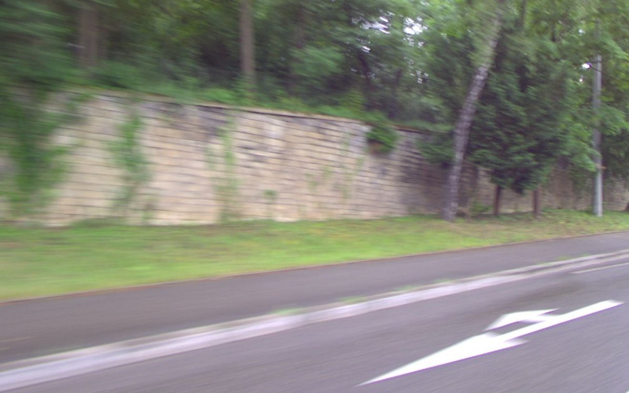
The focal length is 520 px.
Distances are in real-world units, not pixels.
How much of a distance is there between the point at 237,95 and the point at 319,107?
2.75 metres

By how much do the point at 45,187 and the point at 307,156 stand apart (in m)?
7.11

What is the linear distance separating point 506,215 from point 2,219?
636 inches

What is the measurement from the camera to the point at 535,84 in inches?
617

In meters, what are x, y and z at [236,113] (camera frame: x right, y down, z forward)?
(-2.07, -2.16, 14.14)

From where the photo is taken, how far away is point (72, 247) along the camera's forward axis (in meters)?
9.58

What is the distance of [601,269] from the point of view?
10.2m

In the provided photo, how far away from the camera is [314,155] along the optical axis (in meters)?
15.8

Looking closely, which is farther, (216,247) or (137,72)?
(137,72)

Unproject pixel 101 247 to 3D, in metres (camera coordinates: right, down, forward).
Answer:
(-3.78, 0.88, 9.52)

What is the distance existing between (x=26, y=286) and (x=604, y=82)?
25.9 m

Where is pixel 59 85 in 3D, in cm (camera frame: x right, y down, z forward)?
(-524, -220, 1100)

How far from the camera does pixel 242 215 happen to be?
559 inches

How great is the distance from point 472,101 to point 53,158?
458 inches

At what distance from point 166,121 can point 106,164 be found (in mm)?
1760

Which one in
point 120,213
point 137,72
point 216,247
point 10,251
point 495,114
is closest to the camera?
point 10,251

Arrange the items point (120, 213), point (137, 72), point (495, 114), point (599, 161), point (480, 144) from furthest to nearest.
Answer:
point (599, 161)
point (480, 144)
point (495, 114)
point (137, 72)
point (120, 213)

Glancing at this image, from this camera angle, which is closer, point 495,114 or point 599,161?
point 495,114

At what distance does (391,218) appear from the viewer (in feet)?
56.0

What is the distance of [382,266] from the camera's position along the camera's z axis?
9395 mm

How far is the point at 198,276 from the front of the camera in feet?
26.4

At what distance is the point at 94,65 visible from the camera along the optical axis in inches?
522

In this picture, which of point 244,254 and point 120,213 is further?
point 120,213
